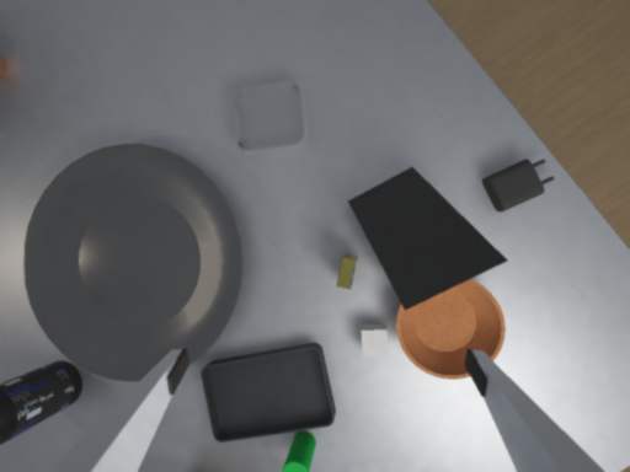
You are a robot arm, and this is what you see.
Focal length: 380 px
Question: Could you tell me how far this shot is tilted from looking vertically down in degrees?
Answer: 8°.

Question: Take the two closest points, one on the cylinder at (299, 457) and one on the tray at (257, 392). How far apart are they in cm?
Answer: 0.8 cm.

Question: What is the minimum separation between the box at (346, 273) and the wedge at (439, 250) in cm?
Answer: 1.8 cm.

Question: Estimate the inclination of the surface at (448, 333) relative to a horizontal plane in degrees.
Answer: 0°.

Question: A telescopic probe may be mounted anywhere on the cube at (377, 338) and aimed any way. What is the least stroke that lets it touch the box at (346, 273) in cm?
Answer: 4.6 cm.

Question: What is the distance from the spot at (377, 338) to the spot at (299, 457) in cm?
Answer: 13.8 cm.

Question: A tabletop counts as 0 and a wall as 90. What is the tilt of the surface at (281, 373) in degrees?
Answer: 0°.

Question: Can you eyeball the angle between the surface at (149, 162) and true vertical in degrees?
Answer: 68°.

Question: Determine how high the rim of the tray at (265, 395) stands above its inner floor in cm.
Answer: 1.6 cm.

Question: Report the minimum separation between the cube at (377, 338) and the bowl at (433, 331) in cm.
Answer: 1.1 cm.

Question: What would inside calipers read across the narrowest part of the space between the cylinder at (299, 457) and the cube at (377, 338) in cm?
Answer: 11.2 cm.

